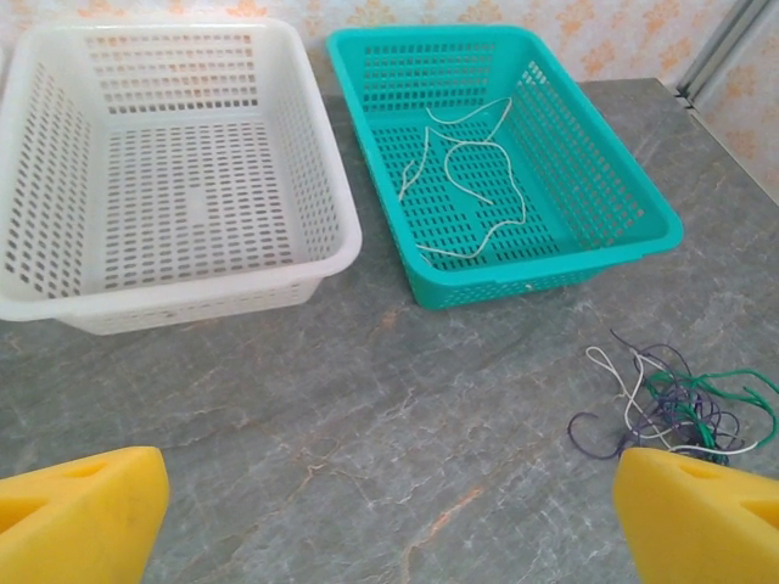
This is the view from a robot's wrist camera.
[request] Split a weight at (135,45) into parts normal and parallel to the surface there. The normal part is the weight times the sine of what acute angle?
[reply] 13 degrees
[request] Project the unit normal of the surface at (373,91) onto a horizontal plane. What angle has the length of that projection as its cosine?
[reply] 12 degrees
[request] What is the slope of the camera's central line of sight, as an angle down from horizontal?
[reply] 56 degrees
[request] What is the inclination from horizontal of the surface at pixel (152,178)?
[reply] 1 degree
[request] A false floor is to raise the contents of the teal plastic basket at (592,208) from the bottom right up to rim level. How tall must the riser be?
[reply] 10.1 centimeters
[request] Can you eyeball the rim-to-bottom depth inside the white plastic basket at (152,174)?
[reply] 9.9 centimeters
